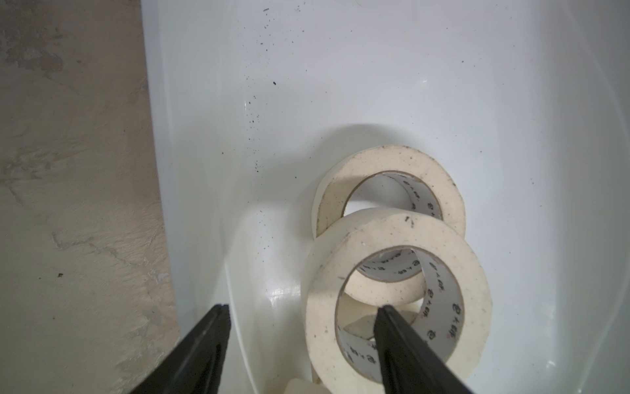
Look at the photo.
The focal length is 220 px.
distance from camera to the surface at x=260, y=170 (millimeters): 190
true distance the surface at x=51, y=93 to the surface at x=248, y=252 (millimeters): 201
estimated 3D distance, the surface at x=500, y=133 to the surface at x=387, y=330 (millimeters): 214
